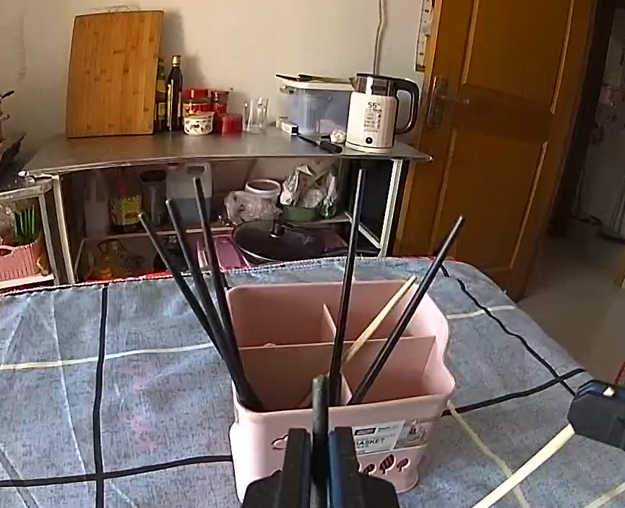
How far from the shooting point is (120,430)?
336 millimetres

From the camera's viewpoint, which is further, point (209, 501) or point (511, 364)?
point (511, 364)

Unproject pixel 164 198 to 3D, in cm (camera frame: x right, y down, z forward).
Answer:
(-50.8, -20.3, 147.6)

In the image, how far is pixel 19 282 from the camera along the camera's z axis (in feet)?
3.481

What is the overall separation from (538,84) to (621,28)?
2127 mm

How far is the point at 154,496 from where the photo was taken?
0.282m

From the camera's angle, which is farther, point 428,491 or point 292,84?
point 292,84

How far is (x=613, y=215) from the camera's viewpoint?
337.6 cm

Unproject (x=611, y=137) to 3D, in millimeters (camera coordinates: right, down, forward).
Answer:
(2465, -1083, 3031)

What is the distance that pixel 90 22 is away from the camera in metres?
1.211

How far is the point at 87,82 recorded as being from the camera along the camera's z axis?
50.12 inches

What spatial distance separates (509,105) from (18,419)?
1721 mm

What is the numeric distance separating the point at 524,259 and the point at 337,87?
47.28 inches

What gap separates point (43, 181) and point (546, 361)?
3.776 feet

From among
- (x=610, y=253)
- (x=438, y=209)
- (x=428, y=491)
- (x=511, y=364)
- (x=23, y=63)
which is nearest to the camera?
(x=428, y=491)

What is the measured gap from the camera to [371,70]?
5.436 ft

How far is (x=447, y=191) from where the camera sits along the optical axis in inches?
63.00

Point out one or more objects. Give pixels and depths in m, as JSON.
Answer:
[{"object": "table", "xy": [33, 408], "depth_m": 0.342}, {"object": "pink divided utensil basket", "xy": [399, 401], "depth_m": 0.264}, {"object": "wooden door", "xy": [503, 69], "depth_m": 1.432}]
